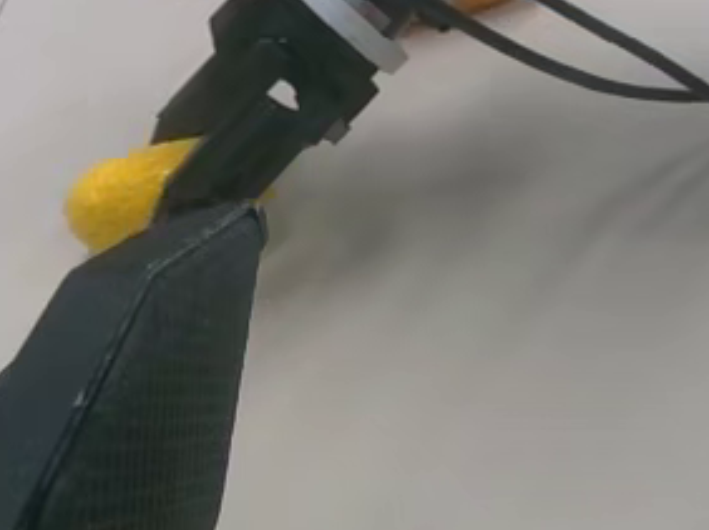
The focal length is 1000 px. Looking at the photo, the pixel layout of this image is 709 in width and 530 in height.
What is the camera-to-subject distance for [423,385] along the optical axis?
0.363m

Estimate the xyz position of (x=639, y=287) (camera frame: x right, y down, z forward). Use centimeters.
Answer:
(11.0, 0.9, 37.5)

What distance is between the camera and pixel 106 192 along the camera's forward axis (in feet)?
1.368

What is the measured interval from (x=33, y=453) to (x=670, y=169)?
1.268 feet

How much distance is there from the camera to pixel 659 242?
0.389 meters

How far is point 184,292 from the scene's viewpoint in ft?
0.270

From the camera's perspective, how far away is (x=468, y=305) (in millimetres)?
384

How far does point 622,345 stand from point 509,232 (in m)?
0.073

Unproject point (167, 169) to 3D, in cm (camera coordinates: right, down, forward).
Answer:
(-7.5, -4.0, 41.3)

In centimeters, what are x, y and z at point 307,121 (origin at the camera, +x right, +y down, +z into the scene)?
(-1.8, -5.7, 39.4)

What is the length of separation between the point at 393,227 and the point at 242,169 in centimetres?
6.7

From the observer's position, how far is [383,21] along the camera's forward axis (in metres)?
0.380

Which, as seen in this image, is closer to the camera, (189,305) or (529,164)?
(189,305)

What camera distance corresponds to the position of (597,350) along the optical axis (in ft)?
1.178

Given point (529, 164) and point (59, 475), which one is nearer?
point (59, 475)

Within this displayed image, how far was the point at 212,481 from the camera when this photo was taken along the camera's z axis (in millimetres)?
87

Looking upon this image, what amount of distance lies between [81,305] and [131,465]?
1.3 cm

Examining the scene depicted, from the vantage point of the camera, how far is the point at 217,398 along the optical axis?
0.290ft

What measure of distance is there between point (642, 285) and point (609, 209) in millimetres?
43
